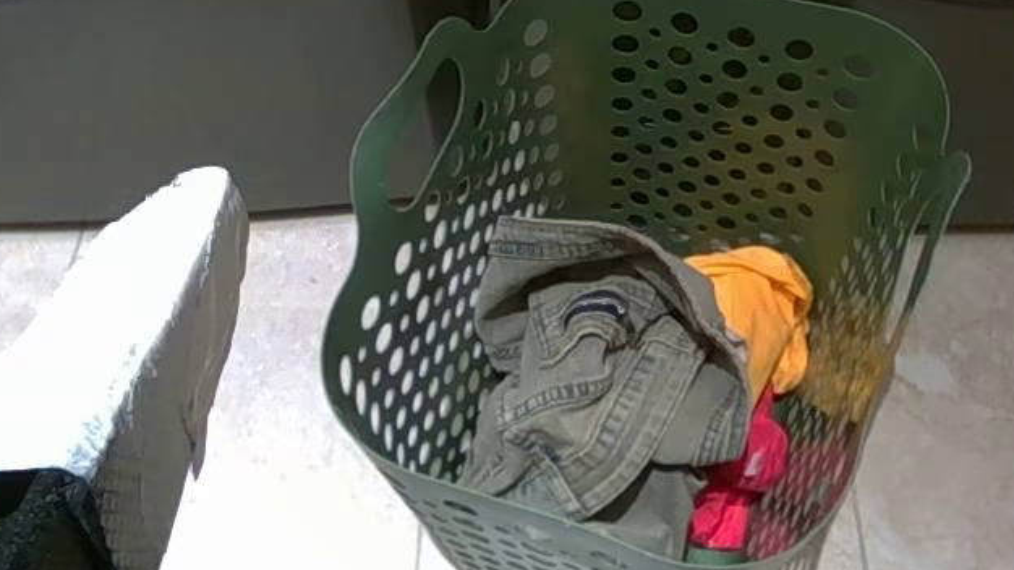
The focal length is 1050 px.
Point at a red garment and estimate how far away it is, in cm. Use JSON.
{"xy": [758, 467], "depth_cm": 73.0}
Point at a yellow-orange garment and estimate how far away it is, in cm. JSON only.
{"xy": [758, 280], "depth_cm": 79.8}
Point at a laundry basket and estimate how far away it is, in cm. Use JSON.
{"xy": [700, 110], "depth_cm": 78.3}
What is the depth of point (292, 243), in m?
0.961
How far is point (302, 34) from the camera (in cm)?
78.5
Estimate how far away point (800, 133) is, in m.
0.762
